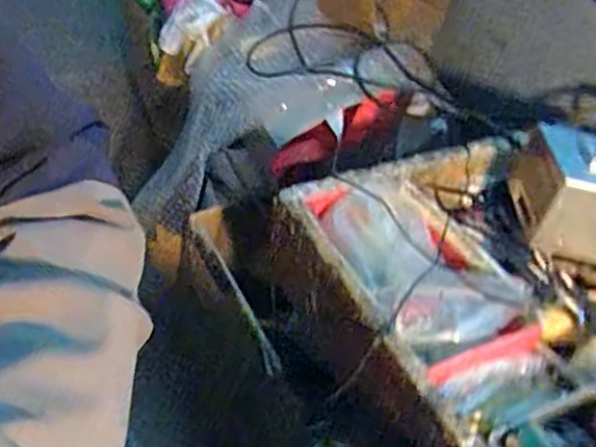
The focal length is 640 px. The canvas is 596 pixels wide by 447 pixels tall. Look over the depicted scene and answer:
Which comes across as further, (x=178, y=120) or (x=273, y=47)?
(x=178, y=120)

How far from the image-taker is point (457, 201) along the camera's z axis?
692mm

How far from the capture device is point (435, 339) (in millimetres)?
505

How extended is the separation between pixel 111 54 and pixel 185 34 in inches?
7.66

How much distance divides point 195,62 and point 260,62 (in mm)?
151

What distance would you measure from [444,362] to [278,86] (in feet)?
1.734

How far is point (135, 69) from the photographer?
1.115 metres

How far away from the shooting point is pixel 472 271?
55.5 centimetres

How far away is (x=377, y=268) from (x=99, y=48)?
0.814m

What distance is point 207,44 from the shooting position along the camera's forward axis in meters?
0.999

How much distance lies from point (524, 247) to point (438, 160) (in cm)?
12.9

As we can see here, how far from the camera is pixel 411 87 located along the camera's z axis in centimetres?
83.8

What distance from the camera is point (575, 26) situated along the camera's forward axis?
0.804m

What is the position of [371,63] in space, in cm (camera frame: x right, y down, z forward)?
(9.7, -20.9, 84.3)

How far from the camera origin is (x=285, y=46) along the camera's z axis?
0.926 meters

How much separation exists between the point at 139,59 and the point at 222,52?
8.05 inches

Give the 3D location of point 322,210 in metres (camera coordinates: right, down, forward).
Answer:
(0.023, -0.012, 0.603)

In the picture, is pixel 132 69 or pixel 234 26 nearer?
pixel 234 26

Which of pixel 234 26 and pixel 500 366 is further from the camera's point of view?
pixel 234 26

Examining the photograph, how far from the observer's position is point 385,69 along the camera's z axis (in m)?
0.848

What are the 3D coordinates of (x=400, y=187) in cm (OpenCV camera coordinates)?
(9.7, -3.4, 60.8)

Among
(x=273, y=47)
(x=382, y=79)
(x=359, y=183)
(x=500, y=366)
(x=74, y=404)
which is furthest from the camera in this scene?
(x=273, y=47)

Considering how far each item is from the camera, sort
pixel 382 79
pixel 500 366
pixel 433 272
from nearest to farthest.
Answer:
pixel 500 366 < pixel 433 272 < pixel 382 79
